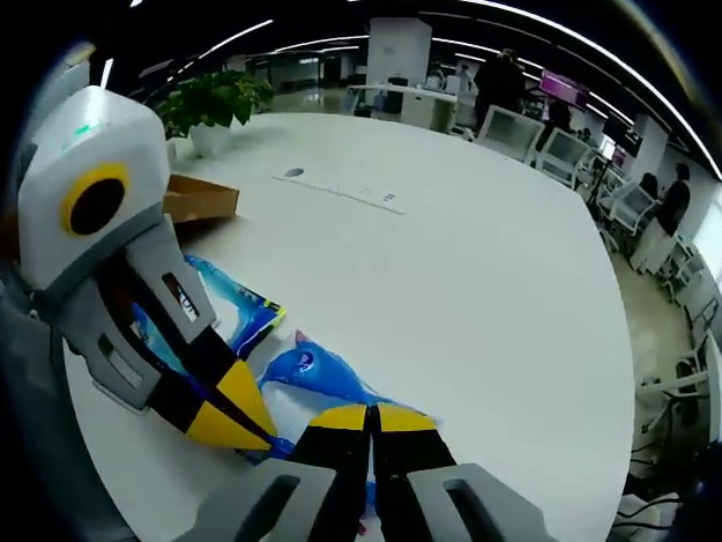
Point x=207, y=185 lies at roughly 0.36 meters from the camera.
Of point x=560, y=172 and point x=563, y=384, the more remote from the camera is point x=560, y=172.
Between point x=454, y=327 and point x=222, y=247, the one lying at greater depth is point x=222, y=247.
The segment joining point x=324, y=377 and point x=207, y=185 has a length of 0.41 meters.
